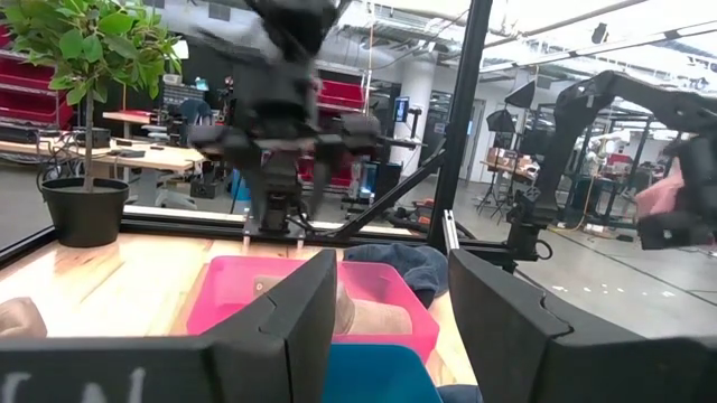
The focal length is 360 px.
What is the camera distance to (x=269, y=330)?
0.201 ft

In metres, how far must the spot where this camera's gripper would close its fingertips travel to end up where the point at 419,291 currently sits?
0.47

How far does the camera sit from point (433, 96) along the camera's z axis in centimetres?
503.3

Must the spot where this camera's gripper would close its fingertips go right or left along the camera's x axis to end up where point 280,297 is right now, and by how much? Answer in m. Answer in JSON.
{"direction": "left", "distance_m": 0.027}

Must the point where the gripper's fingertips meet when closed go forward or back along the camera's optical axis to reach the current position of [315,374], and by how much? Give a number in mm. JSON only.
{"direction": "back", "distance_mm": 31}

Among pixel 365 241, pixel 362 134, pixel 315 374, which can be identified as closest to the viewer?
pixel 315 374

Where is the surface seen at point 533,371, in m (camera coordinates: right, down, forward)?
(0.030, 0.029, 0.063)

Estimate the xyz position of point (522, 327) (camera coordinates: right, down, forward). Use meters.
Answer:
(0.029, 0.022, 0.066)

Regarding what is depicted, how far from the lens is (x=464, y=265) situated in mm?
91

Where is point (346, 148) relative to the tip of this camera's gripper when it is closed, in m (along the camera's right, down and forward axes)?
(-0.024, -0.074, 0.243)

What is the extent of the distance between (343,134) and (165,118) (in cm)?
275.5

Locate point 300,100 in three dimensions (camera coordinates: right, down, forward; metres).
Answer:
(-0.056, -0.096, 0.332)

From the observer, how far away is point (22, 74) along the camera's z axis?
3.59m

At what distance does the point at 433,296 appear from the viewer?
55.9 cm

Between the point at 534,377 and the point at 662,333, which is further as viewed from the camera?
the point at 662,333

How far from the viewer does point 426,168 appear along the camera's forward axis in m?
0.79

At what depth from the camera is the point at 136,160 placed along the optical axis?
1748 millimetres

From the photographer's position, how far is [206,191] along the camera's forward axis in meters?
2.09

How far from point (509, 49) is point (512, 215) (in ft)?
15.51

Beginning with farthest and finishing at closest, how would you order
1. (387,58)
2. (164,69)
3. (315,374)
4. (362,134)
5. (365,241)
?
(387,58) > (365,241) > (164,69) > (362,134) > (315,374)

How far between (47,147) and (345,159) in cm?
205.5

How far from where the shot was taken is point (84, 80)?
1.865ft

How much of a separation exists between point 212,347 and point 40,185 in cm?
75.4

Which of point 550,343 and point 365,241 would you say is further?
point 365,241

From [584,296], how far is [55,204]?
3.51 metres

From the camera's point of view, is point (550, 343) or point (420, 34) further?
point (420, 34)

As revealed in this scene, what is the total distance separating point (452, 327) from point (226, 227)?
1.647 ft
